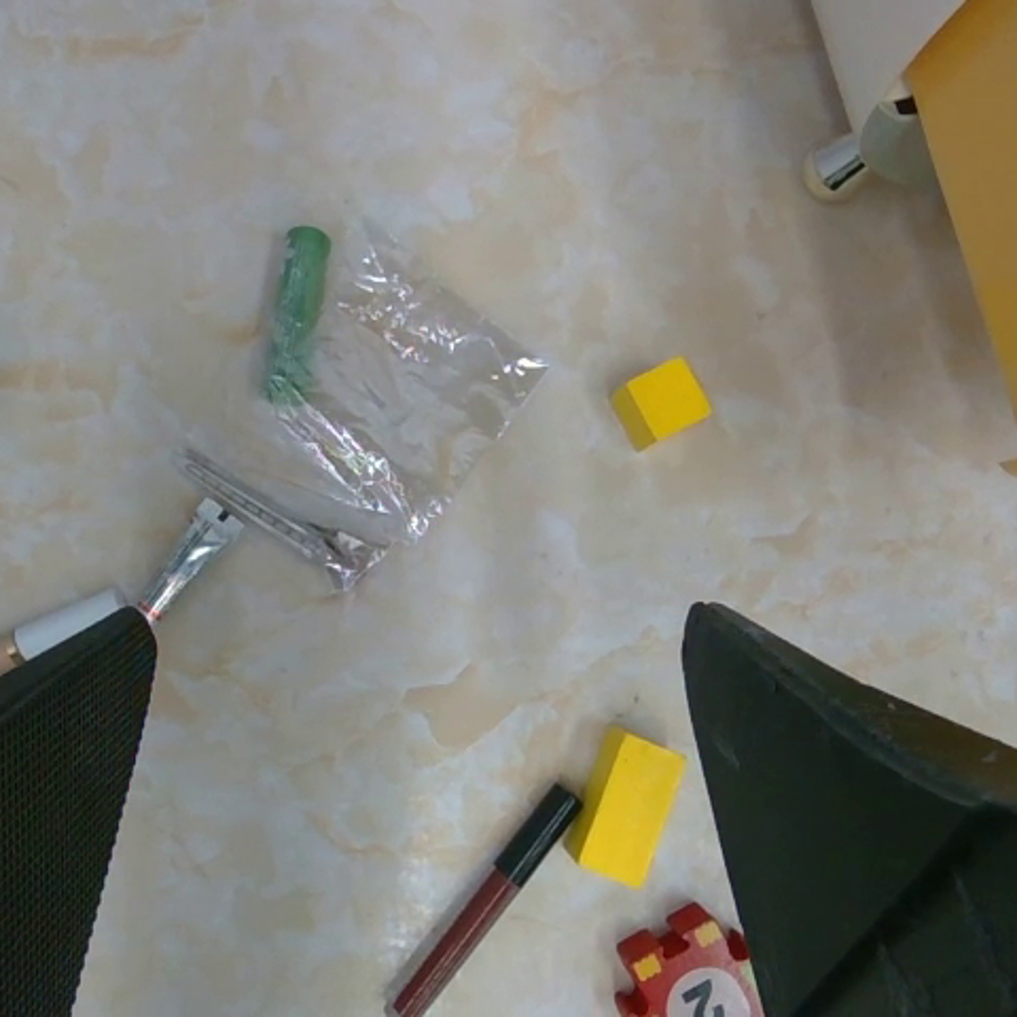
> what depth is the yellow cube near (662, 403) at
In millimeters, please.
344 millimeters.
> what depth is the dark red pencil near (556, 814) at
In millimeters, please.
336 millimeters.
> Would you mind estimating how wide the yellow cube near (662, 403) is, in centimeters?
3.2 centimeters.
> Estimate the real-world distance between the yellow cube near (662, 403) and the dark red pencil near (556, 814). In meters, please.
0.157 meters.
